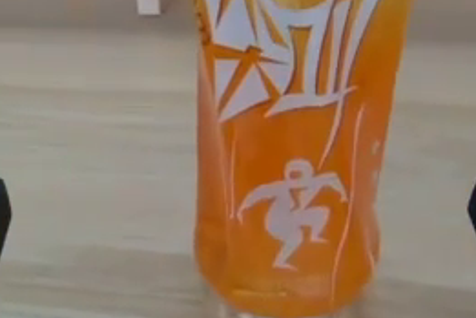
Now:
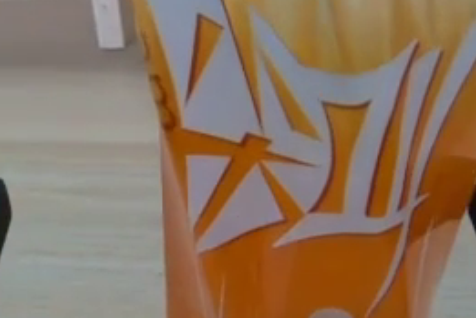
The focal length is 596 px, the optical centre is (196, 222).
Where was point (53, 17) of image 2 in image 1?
out of view
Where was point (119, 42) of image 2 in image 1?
[156, 10]
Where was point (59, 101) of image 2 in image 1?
[105, 57]
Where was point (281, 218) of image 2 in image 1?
[268, 98]
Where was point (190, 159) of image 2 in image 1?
[217, 62]
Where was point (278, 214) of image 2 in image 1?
[266, 95]
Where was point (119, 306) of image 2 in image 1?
[157, 205]
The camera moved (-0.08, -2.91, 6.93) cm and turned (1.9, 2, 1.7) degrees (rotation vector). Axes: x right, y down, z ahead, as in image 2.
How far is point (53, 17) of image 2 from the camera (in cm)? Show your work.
Match in image 1: out of view, so can't triangulate
Depth ≈ 46.0 cm
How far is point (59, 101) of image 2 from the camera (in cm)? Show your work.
Match in image 1: (105, 57)
Lens distortion: small
Without the rotation = (105, 57) rotated by (-1.9, -2, -1.7) degrees = (80, 80)
Shift in x = 80 - 59 = 21 px
Pixels from centre = 80 - 196 = -116 px
Depth = (focal length × move right - pixels from centre × move ahead) / shift = (596 × (-0.08) - (-116) × 6.93) / 21 = (-47.68 - (-803.88)) / 21 = 756.2 / 21 = 36.0 cm
